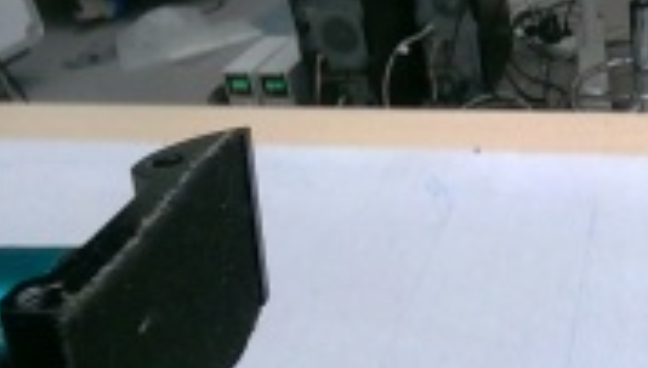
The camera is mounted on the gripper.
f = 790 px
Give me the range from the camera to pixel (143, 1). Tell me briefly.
119.2 inches from the camera.
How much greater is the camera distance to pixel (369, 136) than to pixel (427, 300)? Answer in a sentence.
That's about 5.6 inches.
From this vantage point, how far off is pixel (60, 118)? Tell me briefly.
Maybe 23.3 inches.
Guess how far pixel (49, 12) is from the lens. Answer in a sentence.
I'd say 121.0 inches.
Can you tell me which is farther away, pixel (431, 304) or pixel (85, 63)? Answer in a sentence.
It would be pixel (85, 63).
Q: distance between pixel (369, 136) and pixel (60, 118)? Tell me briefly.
Roughly 9.2 inches in a straight line.
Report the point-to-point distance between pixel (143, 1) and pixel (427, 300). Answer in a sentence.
They're about 112.7 inches apart.
